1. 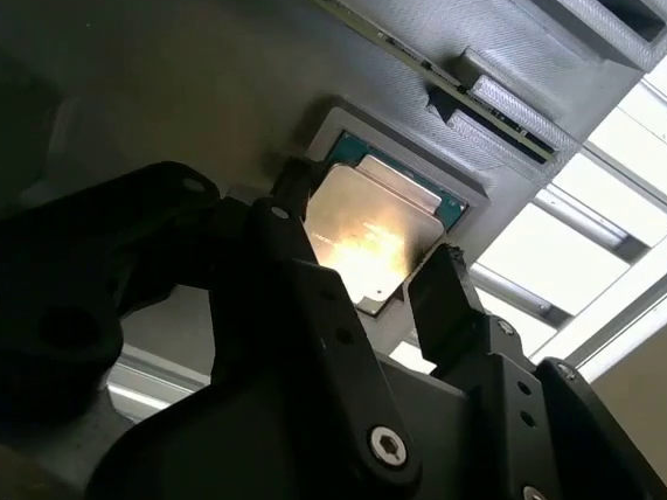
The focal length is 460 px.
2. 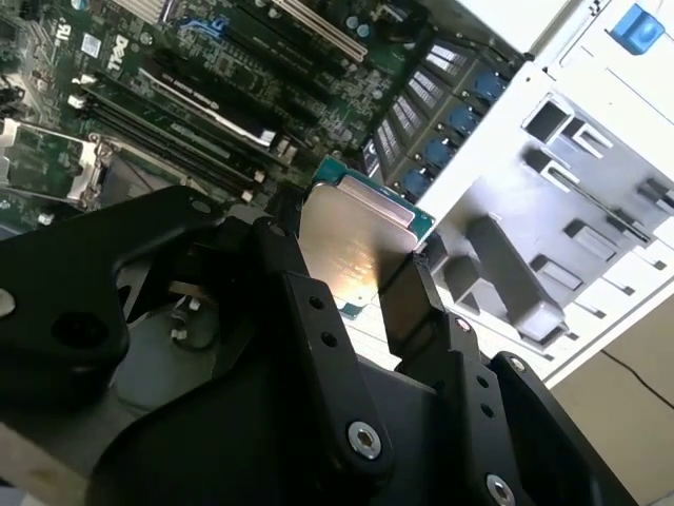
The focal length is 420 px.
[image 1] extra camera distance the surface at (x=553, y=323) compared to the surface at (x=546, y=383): 9cm
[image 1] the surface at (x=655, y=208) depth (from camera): 16cm
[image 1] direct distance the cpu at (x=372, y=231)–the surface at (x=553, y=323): 10cm
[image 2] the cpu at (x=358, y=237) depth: 14cm
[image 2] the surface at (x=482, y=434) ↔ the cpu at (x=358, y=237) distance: 8cm
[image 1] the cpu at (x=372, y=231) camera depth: 15cm
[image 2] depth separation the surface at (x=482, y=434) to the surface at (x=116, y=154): 27cm
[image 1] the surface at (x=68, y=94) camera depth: 14cm
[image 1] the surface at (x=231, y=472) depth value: 6cm
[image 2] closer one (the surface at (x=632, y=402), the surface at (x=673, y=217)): The surface at (x=673, y=217)
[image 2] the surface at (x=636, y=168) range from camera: 38cm
